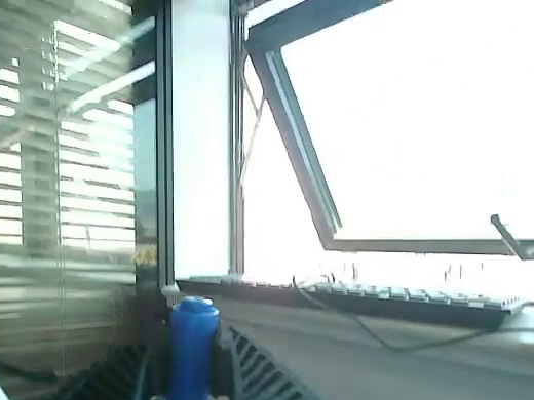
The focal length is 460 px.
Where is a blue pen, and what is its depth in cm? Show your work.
Position in the image: (186, 395)
Opposite edges: (167, 393), (209, 396)
Span in pixels = √((209 − 167)² + (396 − 393)²) = 42 px
Real span ≈ 1.2 cm
Depth = focal length × real span ÷ span in pixels = 460 × 1.2 ÷ 42 = 13.1 cm
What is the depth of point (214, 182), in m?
0.903
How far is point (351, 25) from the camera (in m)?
0.876
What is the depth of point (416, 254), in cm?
94.6
